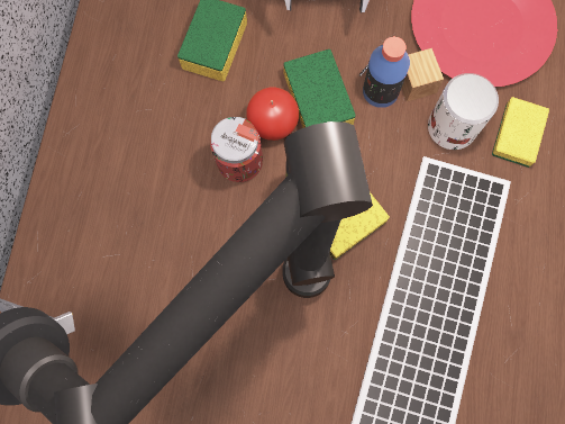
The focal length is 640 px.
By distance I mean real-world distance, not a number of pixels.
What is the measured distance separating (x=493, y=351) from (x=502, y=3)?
0.536m

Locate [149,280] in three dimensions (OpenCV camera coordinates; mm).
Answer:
(-186, 96, 900)

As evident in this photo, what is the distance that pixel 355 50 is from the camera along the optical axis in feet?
3.221

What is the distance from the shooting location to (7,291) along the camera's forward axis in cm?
90.0

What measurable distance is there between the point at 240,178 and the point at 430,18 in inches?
15.40

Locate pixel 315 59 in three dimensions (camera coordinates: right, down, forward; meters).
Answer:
(0.048, -0.227, 0.941)

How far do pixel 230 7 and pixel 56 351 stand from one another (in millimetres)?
601

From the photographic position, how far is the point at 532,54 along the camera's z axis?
96.3 cm

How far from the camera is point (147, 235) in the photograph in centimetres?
91.6

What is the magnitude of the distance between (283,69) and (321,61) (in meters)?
0.067

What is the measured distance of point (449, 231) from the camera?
894 mm

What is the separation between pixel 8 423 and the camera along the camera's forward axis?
85.7 cm

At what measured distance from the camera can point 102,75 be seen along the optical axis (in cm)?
97.7

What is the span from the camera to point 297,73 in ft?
3.070

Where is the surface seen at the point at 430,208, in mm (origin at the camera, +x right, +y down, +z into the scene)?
(211, -5, 902)

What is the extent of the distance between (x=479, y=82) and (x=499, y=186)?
0.157 meters

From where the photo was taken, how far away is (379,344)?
861 millimetres
